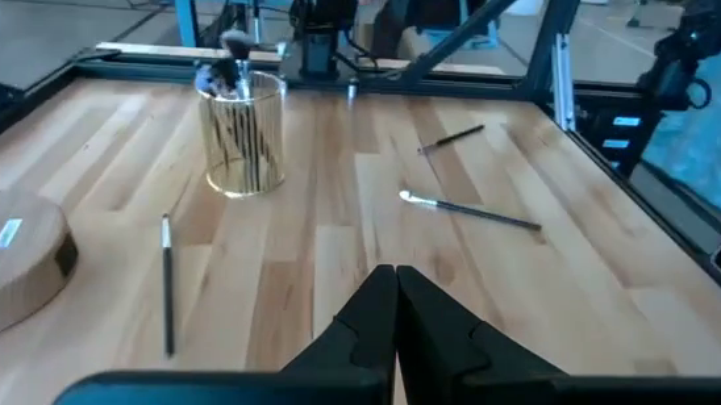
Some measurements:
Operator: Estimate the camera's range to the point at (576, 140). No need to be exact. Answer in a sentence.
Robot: The estimated depth of the point at (576, 140) from the camera is 61 cm.
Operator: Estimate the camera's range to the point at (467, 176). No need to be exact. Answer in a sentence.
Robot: The estimated depth of the point at (467, 176) from the camera is 50 cm.
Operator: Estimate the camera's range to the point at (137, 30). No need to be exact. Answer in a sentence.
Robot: The estimated depth of the point at (137, 30) from the camera is 341 cm.
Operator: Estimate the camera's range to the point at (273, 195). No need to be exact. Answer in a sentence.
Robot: The estimated depth of the point at (273, 195) from the camera is 44 cm.
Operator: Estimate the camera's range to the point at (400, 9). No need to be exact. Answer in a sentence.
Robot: The estimated depth of the point at (400, 9) from the camera is 37 cm.
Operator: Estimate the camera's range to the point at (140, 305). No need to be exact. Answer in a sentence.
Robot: The estimated depth of the point at (140, 305) from the camera is 31 cm.
